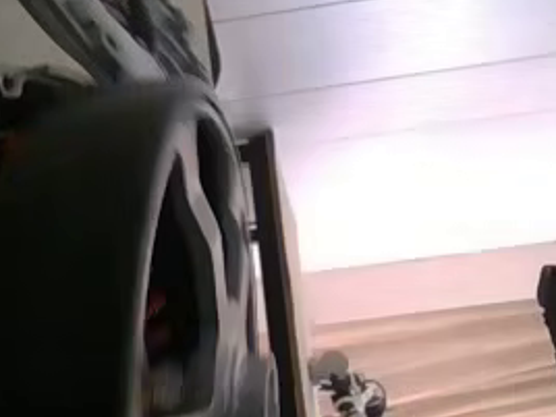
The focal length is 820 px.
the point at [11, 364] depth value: 6.9 cm.
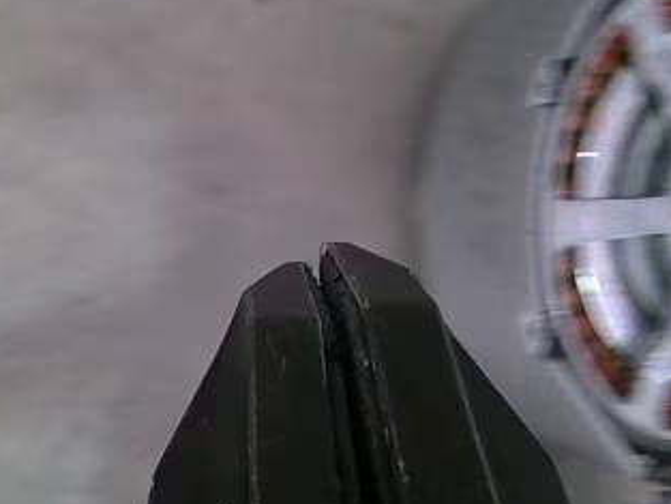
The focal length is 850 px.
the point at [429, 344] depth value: 7.4 cm.
